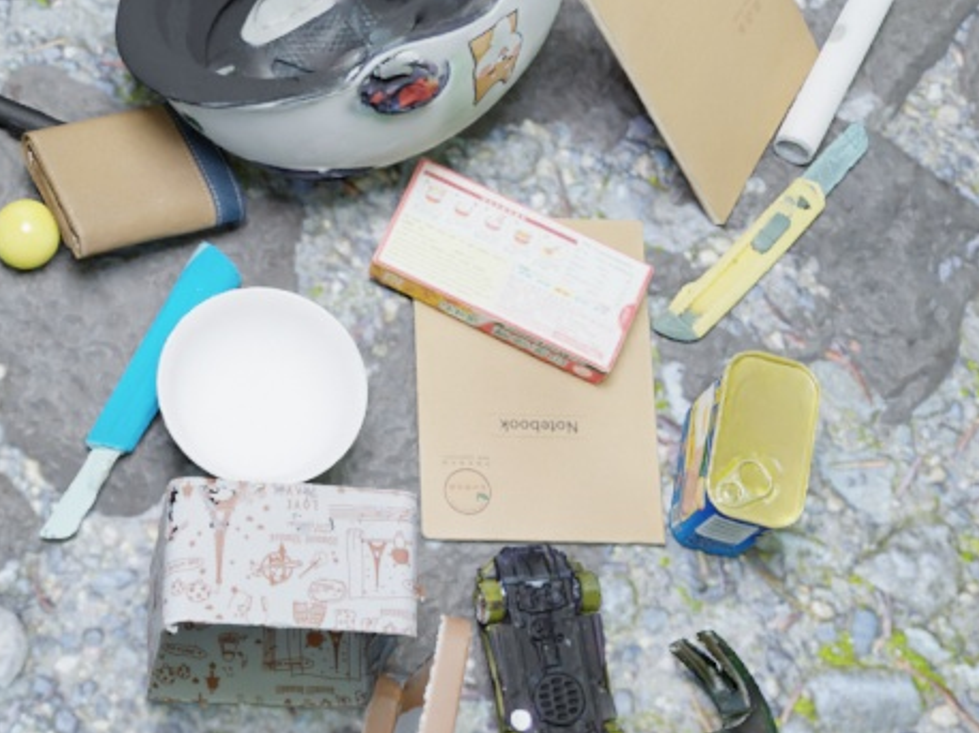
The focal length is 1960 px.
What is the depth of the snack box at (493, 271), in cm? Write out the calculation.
Opposite edges: (393, 211), (633, 325)
True span ≈ 16.0 cm
Span in the image = sqrt((633 - 393)^2 + (325 - 211)^2) = 266 px
Distance from the camera = focal length * true span / span in the image = 1960 * 16.0 / 266 = 117.9 cm
